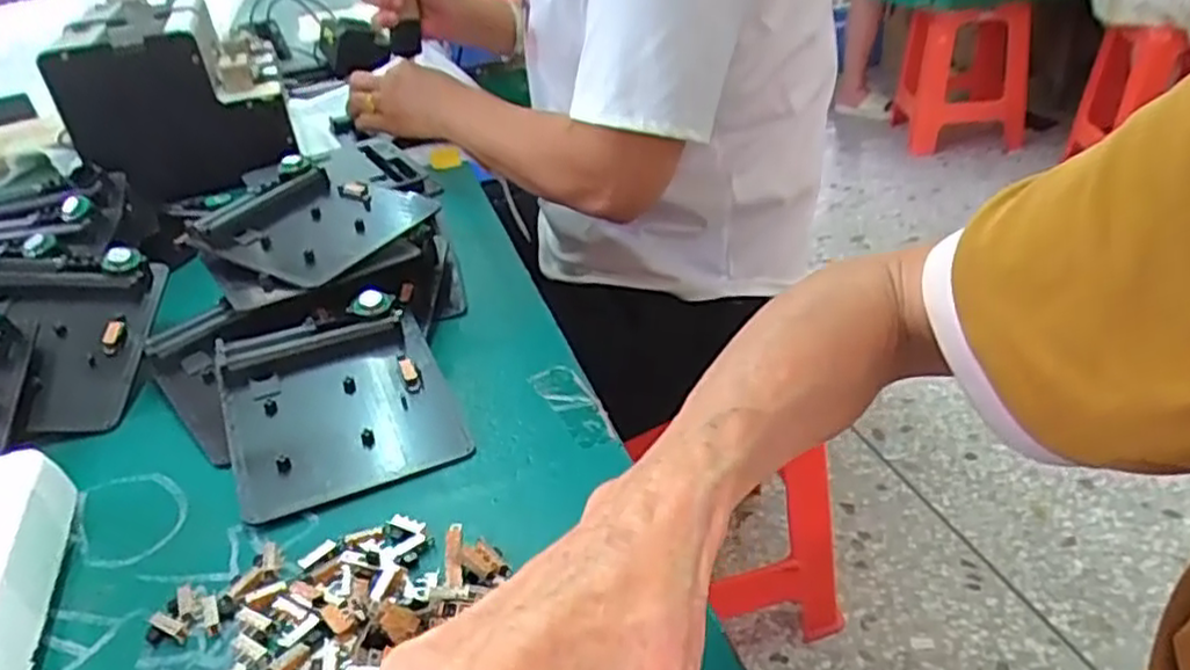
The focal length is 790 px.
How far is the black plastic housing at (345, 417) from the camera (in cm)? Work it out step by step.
Edges: (226, 438), (453, 394)
Physical size: about 12.1 cm
Apparent size = sqrt((453 - 226)^2 + (438 - 394)^2) = 231 px
Distance from the camera = focal length * physical size / apparent size = 790 * 12.1 / 231 = 41.4 cm
